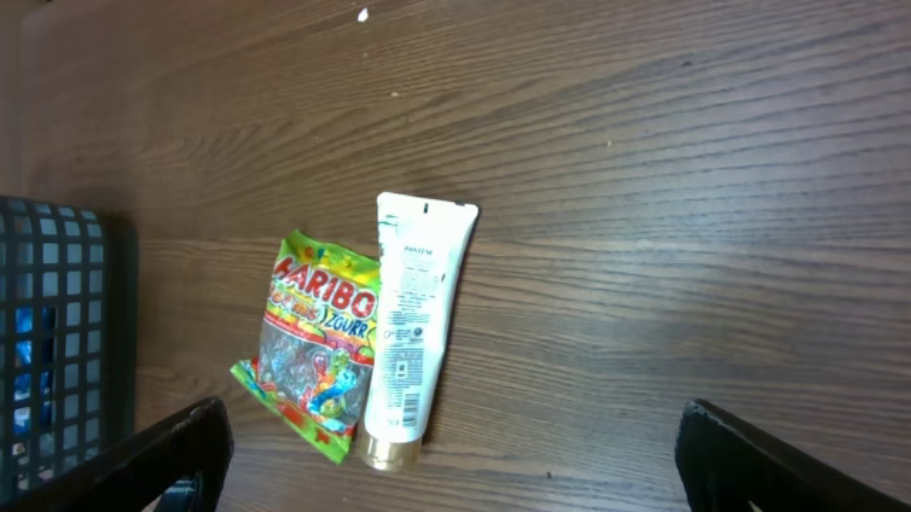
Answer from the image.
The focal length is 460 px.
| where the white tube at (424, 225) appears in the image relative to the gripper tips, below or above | above |
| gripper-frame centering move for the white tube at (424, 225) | left: 2 centimetres, then down: 6 centimetres |
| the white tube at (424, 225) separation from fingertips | 27 centimetres |
